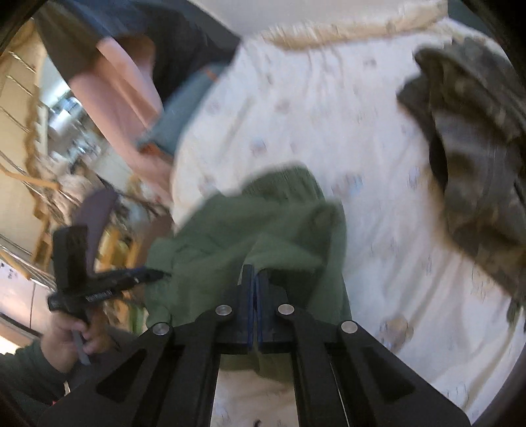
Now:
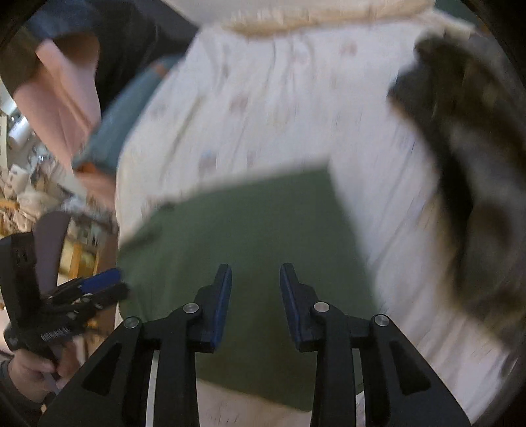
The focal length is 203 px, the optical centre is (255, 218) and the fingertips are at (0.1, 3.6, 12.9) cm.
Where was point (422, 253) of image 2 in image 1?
[420, 204]
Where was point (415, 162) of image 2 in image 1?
[414, 144]
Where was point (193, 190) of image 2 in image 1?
[246, 173]
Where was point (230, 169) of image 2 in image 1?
[278, 156]
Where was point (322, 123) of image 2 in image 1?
[349, 121]
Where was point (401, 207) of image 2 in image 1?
[403, 174]
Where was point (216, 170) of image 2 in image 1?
[267, 158]
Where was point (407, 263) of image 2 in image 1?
[408, 212]
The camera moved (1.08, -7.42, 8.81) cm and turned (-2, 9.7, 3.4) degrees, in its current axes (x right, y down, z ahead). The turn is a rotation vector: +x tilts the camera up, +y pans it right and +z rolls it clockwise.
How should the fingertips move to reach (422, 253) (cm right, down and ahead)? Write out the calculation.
In image 1: (420, 204)
Lens distortion: too large to triangulate
Estimated depth ≈ 15.6 cm
Right of the camera ≈ 17.4 cm
Down from the camera ≈ 3.6 cm
From the fingertips = (right, down, depth) − fingertips = (17.4, 3.6, 15.6) − (0.1, 3.6, 12.9) = (17.3, 0.0, 2.7) cm
Between the fingers? no
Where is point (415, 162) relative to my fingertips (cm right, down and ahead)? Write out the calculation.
In image 1: (414, 144)
Lens distortion: too large to triangulate
Estimated depth ≈ 19.3 cm
Right of the camera ≈ 20.5 cm
Down from the camera ≈ -7.2 cm
From the fingertips = (right, down, depth) − fingertips = (20.5, -7.2, 19.3) − (0.1, 3.6, 12.9) = (20.4, -10.8, 6.4) cm
Between the fingers? no
